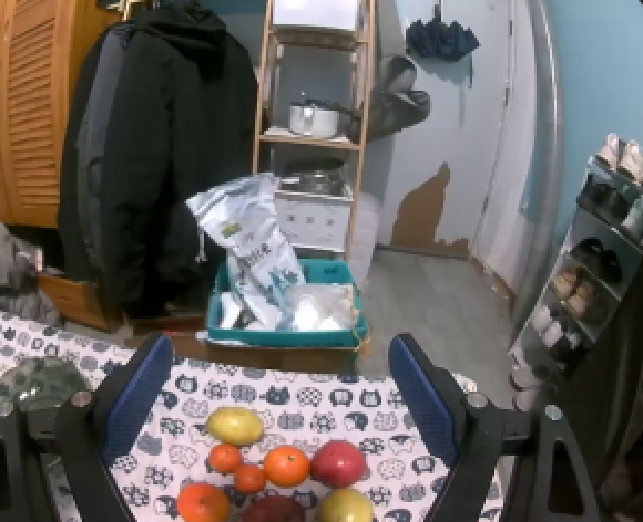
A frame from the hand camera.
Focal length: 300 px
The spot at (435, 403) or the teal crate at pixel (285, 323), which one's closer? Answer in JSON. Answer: {"answer": "spot at (435, 403)"}
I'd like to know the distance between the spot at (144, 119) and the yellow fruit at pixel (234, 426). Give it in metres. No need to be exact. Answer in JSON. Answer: {"answer_m": 0.62}
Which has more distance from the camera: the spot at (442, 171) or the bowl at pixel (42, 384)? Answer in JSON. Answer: {"answer": "spot at (442, 171)"}
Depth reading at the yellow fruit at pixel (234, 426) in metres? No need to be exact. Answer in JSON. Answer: {"answer_m": 0.35}
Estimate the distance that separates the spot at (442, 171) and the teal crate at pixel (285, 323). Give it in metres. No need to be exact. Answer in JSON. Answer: {"answer_m": 1.37}
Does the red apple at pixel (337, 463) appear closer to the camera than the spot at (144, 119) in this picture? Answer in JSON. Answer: {"answer": true}
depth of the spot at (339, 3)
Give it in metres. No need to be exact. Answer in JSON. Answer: {"answer_m": 0.54}
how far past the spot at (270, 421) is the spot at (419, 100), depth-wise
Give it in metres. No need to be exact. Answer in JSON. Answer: {"answer_m": 0.31}
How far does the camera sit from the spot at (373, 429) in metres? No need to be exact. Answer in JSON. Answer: {"answer_m": 0.43}
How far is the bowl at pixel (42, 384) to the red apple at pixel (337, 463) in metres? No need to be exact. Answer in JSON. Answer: {"answer_m": 0.53}
